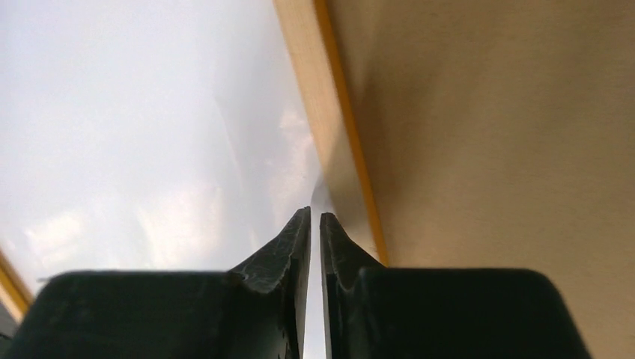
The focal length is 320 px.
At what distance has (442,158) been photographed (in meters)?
0.15

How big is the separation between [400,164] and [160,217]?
0.519 ft

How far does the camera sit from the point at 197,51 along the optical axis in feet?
0.53

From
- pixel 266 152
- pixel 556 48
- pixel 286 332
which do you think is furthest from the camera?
pixel 266 152

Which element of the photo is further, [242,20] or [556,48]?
[242,20]

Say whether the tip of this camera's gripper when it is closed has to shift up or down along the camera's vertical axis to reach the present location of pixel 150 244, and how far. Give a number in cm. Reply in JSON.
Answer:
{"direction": "down", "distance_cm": 2.8}

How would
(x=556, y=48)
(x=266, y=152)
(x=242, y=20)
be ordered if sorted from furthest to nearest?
(x=266, y=152)
(x=242, y=20)
(x=556, y=48)

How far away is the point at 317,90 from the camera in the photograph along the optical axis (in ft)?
0.48

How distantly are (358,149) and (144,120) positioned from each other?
125 mm

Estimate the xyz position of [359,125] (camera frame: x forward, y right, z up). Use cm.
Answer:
(15.6, 1.9, 2.7)

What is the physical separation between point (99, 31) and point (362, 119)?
150mm

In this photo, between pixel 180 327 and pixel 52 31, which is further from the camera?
pixel 52 31

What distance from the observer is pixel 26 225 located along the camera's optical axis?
0.840 feet

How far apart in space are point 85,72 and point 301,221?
0.16 metres

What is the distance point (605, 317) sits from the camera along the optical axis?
16.0 centimetres

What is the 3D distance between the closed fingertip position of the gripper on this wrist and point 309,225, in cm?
0.4

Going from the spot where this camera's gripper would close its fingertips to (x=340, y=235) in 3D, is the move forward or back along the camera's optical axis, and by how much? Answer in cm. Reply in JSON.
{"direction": "back", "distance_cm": 4.0}

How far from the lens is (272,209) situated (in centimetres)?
18.7

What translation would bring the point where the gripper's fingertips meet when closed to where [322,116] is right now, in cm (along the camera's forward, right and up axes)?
(0.1, 0.4, 4.7)

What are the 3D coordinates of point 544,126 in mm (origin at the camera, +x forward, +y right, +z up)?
(135, 95, 23)

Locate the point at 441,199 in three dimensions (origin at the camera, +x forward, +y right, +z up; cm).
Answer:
(15.9, 6.0, -0.9)

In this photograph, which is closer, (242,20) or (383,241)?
(242,20)

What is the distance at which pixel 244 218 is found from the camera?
19.5 centimetres

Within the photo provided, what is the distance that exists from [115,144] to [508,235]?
22.8 centimetres

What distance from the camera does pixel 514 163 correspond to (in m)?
0.14

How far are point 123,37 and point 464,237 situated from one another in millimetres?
207

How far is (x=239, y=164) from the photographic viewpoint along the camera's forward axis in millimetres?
181
